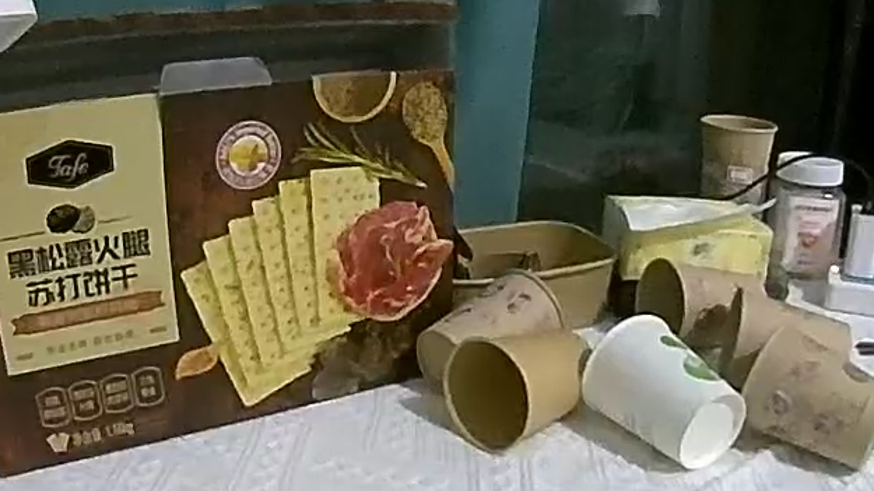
[request] Is it a mistake to try to cover the cracker box at x=196, y=217 with a cloth cut exactly to the outline of the brown paper cup at x=506, y=388?
[reply] Yes
[request] If the white cup at x=646, y=381 got shoved away from the brown paper cup at x=506, y=388, would it move to the right from the camera's view?
[reply] Yes
[request] If both were moved onto an empty tray, which would take up more of its surface, the cracker box at x=196, y=217 or the brown paper cup at x=506, y=388?
[reply] The cracker box
[request] If the white cup at x=646, y=381 were shoved sideways into the brown paper cup at x=506, y=388, which side of the white cup at x=646, y=381 would take the hit, left or right, as the camera sees it?
[reply] Left
